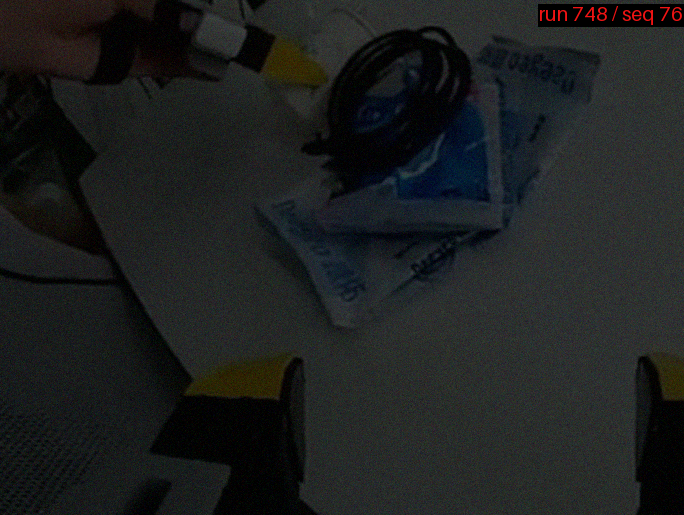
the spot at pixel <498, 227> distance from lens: 21.4 cm
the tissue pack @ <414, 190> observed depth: 22.6 cm
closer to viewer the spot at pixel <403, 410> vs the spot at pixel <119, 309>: the spot at pixel <403, 410>
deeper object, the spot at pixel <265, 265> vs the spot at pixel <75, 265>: the spot at pixel <75, 265>
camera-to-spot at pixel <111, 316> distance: 33.2 cm
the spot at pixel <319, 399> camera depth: 22.5 cm
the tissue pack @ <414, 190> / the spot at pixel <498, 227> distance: 4.5 cm
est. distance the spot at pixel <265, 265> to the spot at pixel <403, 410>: 13.3 cm
